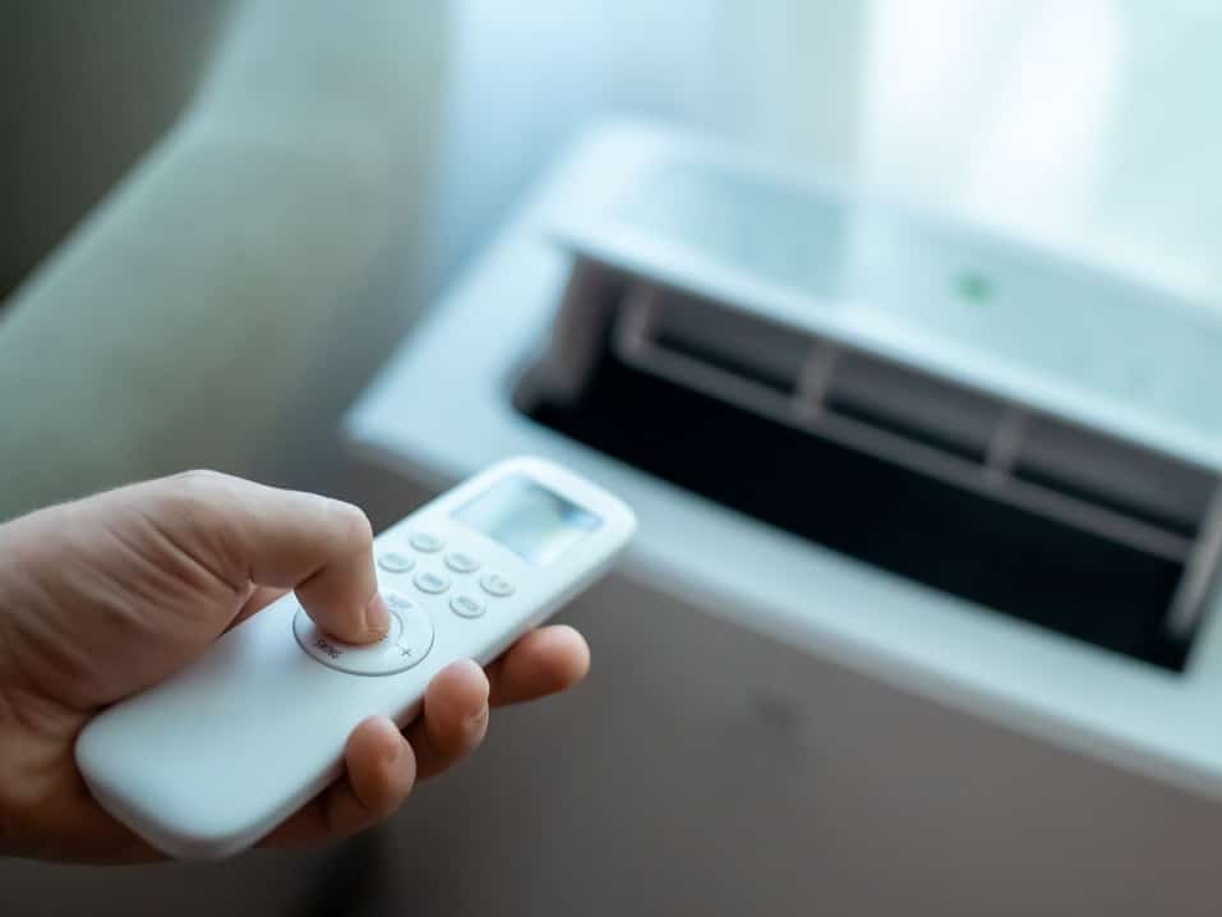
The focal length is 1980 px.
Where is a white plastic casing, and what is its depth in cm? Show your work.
Position in the image: (310, 706)
Edge pixels: (113, 812), (618, 500)
Apparent size = sqrt((618 - 113)^2 + (812 - 500)^2) = 594 px
Physical size ≈ 13.0 cm
Distance = focal length * physical size / apparent size = 1980 * 13.0 / 594 = 43.3 cm
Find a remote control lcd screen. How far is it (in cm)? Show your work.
Position in the image: (528, 519)
Edge pixels: (460, 506), (594, 530)
Apparent size = sqrt((594 - 460)^2 + (530 - 506)^2) = 136 px
Physical size ≈ 3.5 cm
Distance = focal length * physical size / apparent size = 1980 * 3.5 / 136 = 51.0 cm
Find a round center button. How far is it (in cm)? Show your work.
Position in the image: (372, 654)
Edge pixels: (303, 649), (432, 634)
Apparent size = sqrt((432 - 303)^2 + (649 - 634)^2) = 130 px
Physical size ≈ 3.0 cm
Distance = focal length * physical size / apparent size = 1980 * 3.0 / 130 = 45.7 cm
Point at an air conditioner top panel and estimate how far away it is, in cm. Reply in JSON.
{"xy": [969, 312], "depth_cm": 63.2}
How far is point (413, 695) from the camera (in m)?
0.448
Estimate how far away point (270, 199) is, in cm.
58.3
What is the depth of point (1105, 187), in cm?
76.3
